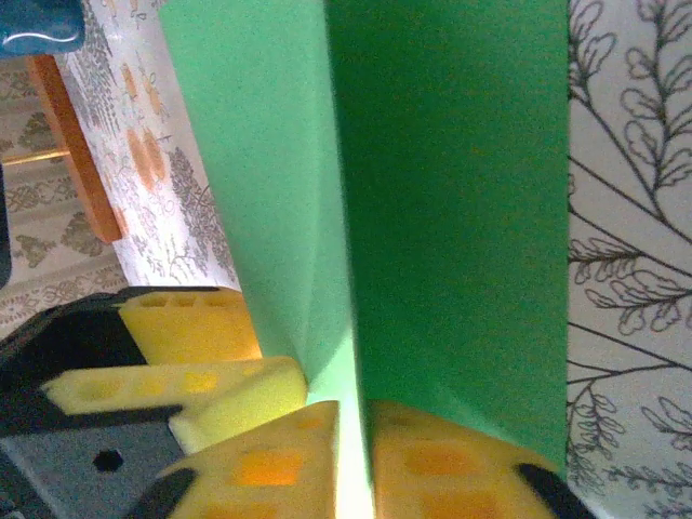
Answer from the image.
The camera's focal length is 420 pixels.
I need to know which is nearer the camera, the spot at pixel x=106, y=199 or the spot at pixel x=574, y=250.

spot at pixel x=574, y=250

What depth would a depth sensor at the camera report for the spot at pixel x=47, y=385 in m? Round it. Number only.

0.11

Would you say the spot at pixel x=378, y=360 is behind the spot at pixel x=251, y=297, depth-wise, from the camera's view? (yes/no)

No.

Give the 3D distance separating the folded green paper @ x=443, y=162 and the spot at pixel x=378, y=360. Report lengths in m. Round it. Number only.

0.05

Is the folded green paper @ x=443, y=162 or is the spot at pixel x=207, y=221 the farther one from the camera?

spot at pixel x=207, y=221

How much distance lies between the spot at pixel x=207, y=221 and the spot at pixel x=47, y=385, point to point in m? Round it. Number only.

0.11

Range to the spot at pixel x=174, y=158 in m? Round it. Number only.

0.21

